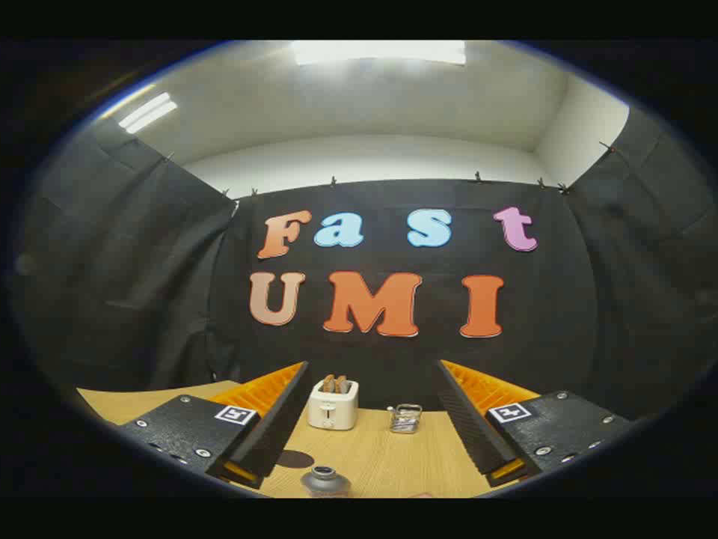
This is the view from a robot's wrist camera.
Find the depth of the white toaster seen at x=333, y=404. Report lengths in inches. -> 24.2
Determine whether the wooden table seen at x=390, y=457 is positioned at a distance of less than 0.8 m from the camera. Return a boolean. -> true
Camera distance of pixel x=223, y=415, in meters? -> 0.067
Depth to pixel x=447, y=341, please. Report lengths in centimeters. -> 88.8
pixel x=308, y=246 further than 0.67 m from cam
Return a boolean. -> true
